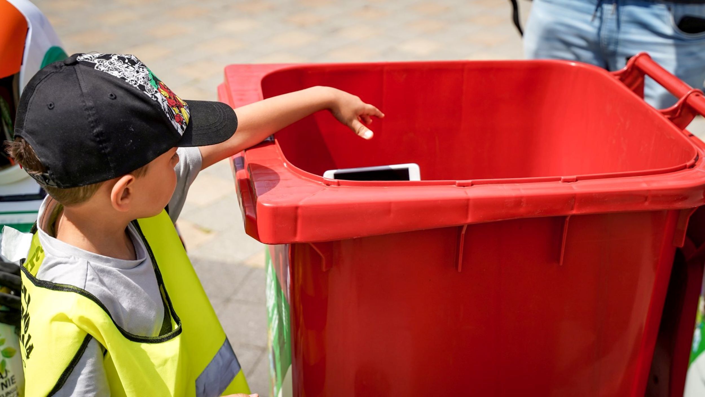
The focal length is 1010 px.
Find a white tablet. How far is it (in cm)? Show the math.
Location: (377, 173)
Edges: (323, 174), (420, 172)
Span in pixels = √((420 - 323)² + (174 - 172)²) = 97 px
Physical span ≈ 13.8 cm
Distance = focal length × physical span / span in pixels = 1010 × 13.8 / 97 = 143.7 cm
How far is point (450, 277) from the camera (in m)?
1.168
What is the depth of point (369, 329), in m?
1.173
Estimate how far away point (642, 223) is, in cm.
117.3
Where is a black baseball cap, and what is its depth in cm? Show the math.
Location: (110, 119)
Edges: (17, 119), (235, 117)
Span in pixels = √((235 - 17)² + (119 - 117)²) = 218 px
Physical span ≈ 22.3 cm
Distance = focal length × physical span / span in pixels = 1010 × 22.3 / 218 = 103.3 cm
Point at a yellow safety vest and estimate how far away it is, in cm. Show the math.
Location: (126, 351)
Edges: (22, 319), (227, 342)
Span in pixels = √((227 - 22)² + (342 - 319)²) = 206 px
Physical span ≈ 22.1 cm
Distance = focal length × physical span / span in pixels = 1010 × 22.1 / 206 = 108.4 cm
